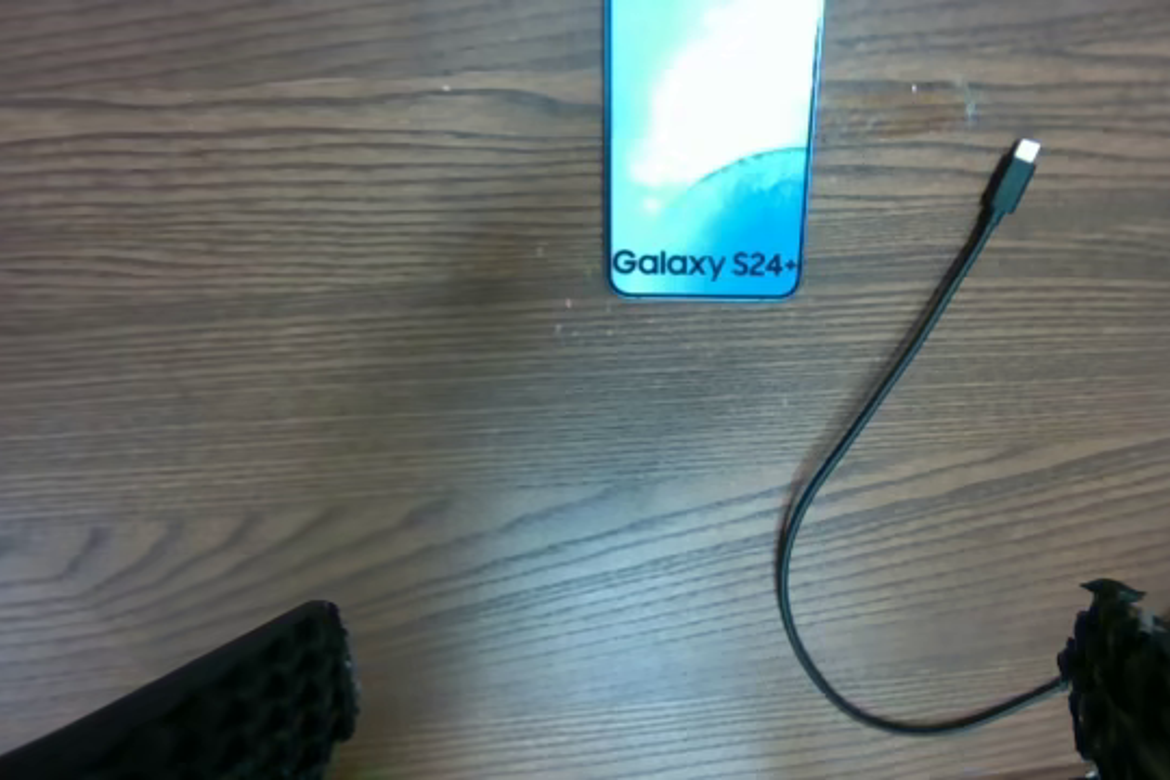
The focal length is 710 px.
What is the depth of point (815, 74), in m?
0.251
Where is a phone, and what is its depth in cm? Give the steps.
Position in the image: (713, 61)
Edges: (607, 149), (811, 149)
Size in the image = 811 - 607 = 204 px
Actual size ~ 7.4 cm
Distance from the camera = focal length * actual size / size in the image = 710 * 7.4 / 204 = 25.8 cm
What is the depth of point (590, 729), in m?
0.348
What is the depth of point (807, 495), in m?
0.311
